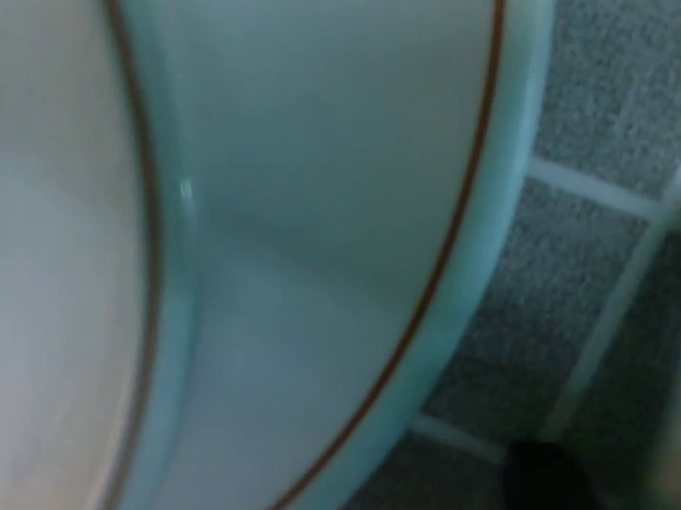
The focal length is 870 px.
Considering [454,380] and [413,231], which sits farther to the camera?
[454,380]

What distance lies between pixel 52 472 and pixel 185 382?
22mm

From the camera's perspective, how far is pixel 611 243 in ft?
0.36

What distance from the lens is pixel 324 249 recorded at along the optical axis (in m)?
0.10

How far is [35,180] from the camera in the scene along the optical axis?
10.3cm

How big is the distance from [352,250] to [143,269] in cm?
2.6

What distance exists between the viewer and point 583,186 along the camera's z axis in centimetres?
10.9

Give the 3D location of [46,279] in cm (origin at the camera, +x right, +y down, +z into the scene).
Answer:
(-3.6, 0.3, 10.6)

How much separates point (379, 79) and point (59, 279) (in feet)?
0.15

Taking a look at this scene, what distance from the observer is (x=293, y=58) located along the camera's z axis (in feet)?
0.31

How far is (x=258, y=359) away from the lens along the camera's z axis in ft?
0.34

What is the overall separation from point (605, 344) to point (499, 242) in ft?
0.09

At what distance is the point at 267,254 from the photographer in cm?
10.0

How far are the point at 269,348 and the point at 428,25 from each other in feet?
0.13

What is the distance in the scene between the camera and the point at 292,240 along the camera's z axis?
99 millimetres

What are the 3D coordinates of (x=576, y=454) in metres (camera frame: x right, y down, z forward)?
(0.032, 0.027, 0.119)

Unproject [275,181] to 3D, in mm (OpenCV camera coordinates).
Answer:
(-7, -8, 98)

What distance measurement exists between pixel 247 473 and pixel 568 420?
0.04 meters

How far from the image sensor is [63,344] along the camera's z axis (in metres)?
0.11
